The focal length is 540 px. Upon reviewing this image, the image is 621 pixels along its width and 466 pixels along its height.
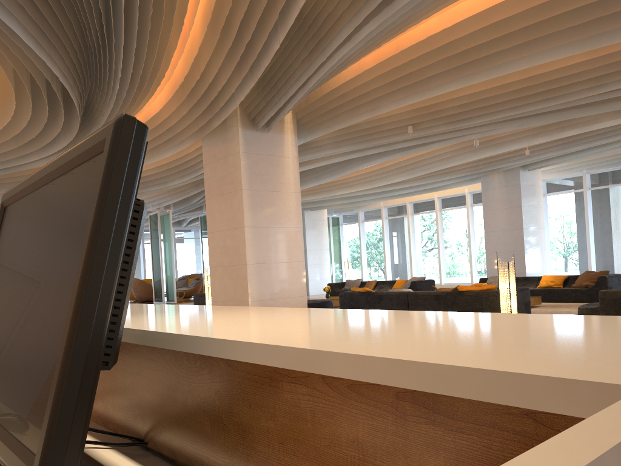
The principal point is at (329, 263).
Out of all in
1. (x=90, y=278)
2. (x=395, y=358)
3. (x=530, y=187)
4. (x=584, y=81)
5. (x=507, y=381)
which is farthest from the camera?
(x=530, y=187)

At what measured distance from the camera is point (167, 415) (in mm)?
782

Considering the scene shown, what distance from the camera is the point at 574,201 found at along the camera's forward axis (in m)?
16.6

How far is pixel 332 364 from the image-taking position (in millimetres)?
430

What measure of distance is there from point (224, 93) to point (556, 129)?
277 inches

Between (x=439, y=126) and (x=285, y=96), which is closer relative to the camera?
(x=285, y=96)

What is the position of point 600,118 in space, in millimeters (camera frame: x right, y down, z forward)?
(5237, -2821, 10395)

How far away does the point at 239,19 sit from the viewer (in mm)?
5656

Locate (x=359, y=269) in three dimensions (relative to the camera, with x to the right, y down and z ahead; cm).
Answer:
(133, 25, 2377)

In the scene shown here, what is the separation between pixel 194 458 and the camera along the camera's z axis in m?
0.72

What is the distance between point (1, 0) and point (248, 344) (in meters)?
5.50

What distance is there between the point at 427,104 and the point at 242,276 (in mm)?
4386

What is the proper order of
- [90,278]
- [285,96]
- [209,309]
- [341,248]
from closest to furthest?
[90,278], [209,309], [285,96], [341,248]

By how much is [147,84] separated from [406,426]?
844cm

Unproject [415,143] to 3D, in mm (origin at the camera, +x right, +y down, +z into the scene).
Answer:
(1762, -2452, 10943)

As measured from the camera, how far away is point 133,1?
556cm

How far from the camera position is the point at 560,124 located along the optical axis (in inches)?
428

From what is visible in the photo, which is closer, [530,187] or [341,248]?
[530,187]

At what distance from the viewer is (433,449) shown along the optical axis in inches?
16.6

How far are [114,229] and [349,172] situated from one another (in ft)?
44.6

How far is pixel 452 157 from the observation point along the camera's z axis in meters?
13.4

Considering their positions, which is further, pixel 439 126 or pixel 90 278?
pixel 439 126

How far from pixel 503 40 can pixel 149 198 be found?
13.9 metres
